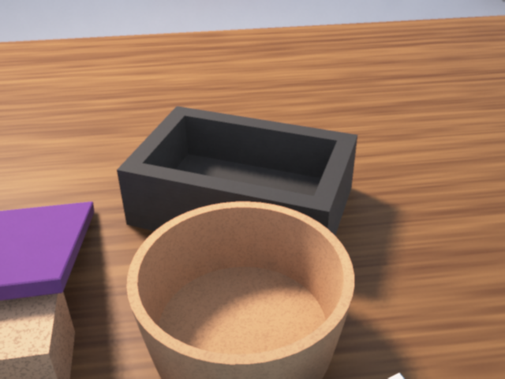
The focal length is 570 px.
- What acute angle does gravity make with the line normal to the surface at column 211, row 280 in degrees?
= 0
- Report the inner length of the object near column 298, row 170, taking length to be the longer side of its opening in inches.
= 3.3
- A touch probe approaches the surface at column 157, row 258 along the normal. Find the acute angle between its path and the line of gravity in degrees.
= 84
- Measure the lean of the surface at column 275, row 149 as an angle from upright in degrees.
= 0
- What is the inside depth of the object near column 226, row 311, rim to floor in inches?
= 1.2
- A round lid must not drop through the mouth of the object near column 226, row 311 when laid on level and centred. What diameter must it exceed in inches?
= 2.9
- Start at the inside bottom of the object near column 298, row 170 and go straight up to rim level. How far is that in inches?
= 1.0
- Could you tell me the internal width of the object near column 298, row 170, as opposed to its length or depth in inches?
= 1.9
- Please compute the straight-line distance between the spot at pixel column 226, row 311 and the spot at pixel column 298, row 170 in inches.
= 3.9
